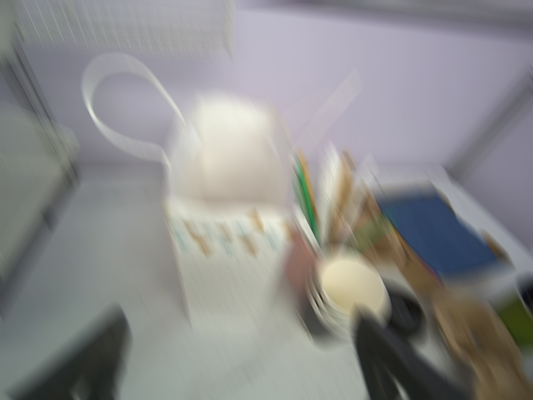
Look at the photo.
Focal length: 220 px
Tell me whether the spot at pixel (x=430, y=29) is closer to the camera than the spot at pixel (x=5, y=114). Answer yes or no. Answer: No.
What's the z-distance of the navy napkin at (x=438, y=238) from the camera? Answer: 52.3cm.
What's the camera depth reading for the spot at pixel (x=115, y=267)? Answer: 39.5cm.
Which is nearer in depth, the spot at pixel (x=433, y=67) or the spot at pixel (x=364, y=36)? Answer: The spot at pixel (x=364, y=36).
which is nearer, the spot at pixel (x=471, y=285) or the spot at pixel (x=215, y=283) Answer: The spot at pixel (x=215, y=283).
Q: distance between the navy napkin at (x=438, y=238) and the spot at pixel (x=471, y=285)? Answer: 11.1cm.
